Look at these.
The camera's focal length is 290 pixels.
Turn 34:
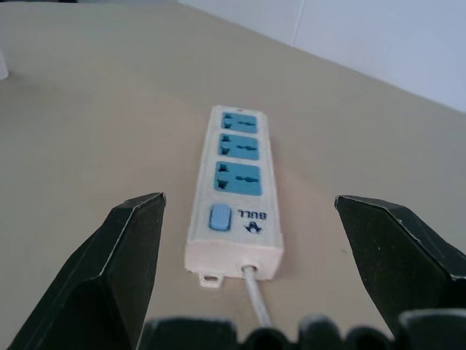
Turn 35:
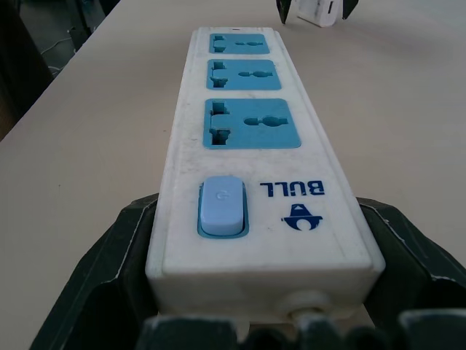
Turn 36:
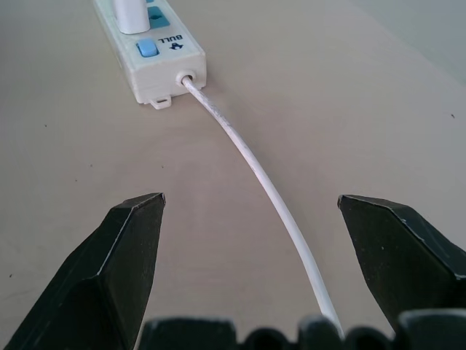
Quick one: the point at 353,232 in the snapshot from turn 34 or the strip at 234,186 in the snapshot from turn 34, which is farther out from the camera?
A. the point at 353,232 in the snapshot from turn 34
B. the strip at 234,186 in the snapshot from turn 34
B. the strip at 234,186 in the snapshot from turn 34
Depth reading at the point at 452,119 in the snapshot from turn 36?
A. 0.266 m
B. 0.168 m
A. 0.266 m
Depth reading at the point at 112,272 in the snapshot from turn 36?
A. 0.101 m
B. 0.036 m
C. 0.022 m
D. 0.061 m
D. 0.061 m
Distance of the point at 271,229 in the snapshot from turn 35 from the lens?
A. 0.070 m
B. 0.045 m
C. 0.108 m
A. 0.070 m
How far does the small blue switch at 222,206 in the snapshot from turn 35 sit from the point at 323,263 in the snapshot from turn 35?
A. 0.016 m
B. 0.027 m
B. 0.027 m
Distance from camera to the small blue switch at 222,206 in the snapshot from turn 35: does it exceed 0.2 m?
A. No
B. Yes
A. No
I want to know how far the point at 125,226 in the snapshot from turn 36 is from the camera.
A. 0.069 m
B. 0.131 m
A. 0.069 m
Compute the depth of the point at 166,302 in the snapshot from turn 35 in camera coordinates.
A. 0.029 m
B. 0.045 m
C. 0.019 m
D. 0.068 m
D. 0.068 m
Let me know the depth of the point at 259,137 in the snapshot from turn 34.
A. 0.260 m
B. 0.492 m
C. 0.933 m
A. 0.260 m
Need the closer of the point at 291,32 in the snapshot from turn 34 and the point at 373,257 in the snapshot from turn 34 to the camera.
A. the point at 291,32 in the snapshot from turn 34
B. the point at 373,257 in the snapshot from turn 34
B. the point at 373,257 in the snapshot from turn 34
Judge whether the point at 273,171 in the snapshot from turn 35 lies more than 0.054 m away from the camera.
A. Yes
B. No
A. Yes
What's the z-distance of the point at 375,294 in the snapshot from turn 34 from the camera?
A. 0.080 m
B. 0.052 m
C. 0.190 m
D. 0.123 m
A. 0.080 m
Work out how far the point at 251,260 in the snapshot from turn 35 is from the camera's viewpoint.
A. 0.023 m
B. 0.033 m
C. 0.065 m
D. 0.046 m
C. 0.065 m
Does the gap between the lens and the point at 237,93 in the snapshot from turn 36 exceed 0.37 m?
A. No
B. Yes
A. No
